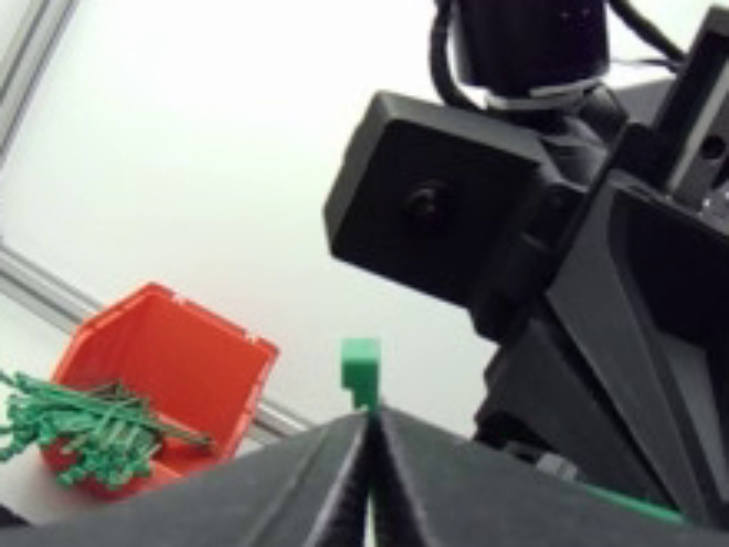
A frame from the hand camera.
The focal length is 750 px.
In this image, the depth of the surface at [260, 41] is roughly 0.787 m.
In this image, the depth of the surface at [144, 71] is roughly 0.796 m.
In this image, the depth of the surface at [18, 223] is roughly 0.828 m.
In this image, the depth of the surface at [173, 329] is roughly 0.698 m.
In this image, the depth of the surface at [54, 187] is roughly 0.820 m.
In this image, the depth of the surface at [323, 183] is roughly 0.806 m.
